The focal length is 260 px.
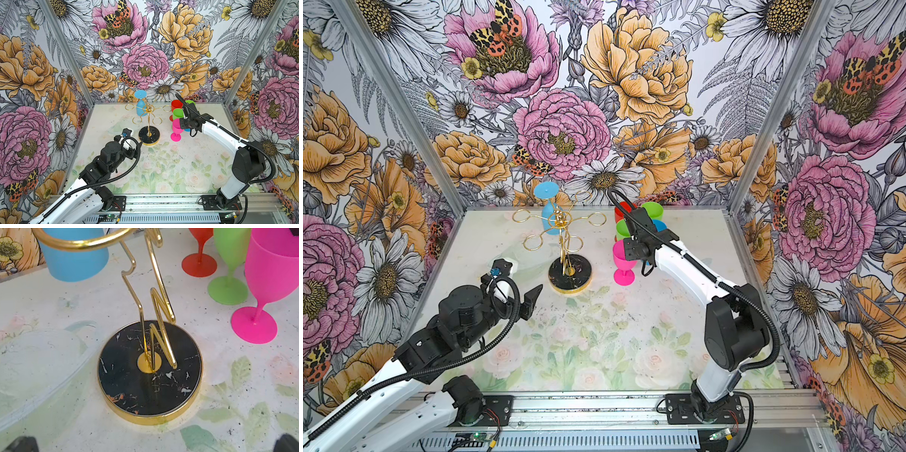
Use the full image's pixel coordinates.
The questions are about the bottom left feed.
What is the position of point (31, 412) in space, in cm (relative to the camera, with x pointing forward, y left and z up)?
(38.9, 16.3, -9.1)

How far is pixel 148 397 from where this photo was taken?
367mm

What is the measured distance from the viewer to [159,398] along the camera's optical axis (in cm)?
36.5

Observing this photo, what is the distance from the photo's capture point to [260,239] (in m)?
0.35

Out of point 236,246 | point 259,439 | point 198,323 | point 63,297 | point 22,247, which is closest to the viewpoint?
point 259,439

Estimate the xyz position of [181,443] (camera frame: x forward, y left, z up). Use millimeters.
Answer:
(352, -40, -118)

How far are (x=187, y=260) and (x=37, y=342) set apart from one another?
1.092ft

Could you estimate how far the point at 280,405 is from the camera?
369 millimetres

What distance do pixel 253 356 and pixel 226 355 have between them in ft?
0.13

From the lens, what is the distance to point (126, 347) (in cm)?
41.6

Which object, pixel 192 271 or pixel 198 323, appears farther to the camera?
pixel 192 271

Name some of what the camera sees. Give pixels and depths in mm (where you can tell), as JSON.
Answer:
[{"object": "rack", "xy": [151, 376], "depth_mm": 385}, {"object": "wine glass", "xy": [71, 238]}]

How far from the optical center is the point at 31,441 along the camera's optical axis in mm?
104

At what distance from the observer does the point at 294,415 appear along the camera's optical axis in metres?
0.36

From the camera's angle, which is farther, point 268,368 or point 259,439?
point 268,368

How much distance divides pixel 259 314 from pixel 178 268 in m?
0.20

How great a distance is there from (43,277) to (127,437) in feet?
1.20

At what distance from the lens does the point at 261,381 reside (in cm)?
39.2
